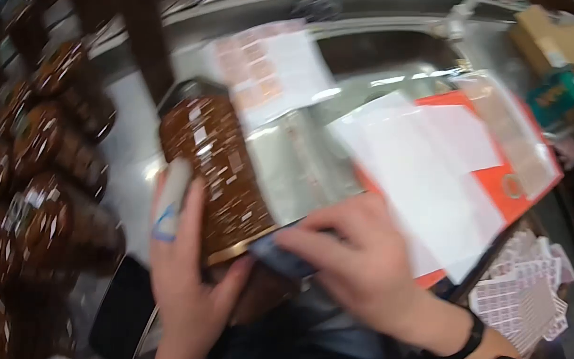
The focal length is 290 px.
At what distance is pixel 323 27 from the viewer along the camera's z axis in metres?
0.495

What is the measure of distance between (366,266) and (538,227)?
0.937 metres

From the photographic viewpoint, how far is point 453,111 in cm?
44.4

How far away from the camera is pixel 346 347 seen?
36.6cm

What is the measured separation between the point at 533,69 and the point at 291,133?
27.68 inches

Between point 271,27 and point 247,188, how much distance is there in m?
0.352

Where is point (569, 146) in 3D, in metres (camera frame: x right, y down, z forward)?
(1.117, -0.167, 0.759)

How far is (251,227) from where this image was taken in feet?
0.834

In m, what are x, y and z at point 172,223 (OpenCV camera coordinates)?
(-0.093, 0.032, 0.219)

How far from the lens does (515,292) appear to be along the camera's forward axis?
2.039 feet

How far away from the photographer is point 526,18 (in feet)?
1.766

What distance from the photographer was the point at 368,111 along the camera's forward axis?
1.448 feet

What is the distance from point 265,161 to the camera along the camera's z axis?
39.7 centimetres

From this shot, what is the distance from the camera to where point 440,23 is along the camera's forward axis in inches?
21.23

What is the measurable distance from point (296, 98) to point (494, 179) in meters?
0.364

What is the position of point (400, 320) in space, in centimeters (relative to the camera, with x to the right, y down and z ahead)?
(8.5, 11.2, 19.8)
